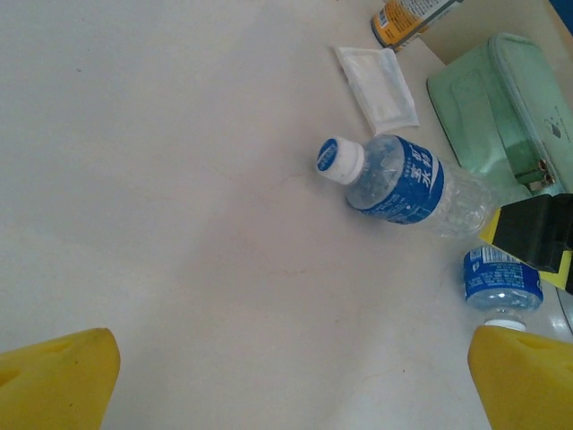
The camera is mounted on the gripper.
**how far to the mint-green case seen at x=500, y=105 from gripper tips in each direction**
23.1 centimeters right, 1.4 centimeters up, 33.2 centimeters forward

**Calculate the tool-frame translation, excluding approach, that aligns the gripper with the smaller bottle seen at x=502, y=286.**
18.7 centimeters right, 11.8 centimeters down

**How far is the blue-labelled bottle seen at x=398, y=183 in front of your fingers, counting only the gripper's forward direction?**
16.4 centimeters

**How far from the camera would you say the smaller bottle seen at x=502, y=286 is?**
30.7 centimeters

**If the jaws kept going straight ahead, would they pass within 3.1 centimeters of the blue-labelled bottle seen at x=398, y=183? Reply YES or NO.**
NO

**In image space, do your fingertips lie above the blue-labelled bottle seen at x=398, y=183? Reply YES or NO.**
NO

